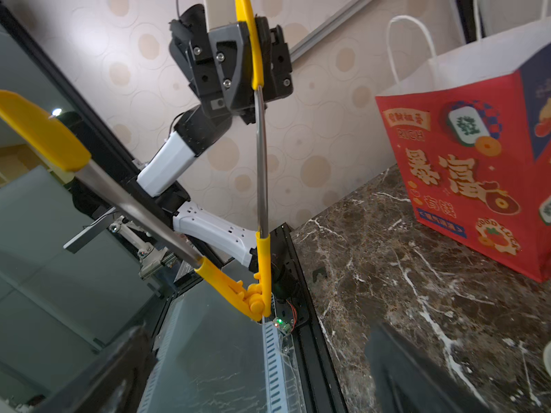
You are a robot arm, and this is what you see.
What is the vertical displacement of the red paper bag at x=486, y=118 from the gripper axis in the tool frame?
A. up 0.055 metres
B. down 0.055 metres
-> A. up 0.055 metres
How far apart sideways are the gripper tips and the red paper bag, and in what direction?
A. right 0.241 metres
B. left 0.241 metres
-> A. right 0.241 metres
From where this photo was taken, how far away is the red paper bag?
A. 0.248 metres
B. 0.476 metres
C. 0.914 metres
-> A. 0.248 metres
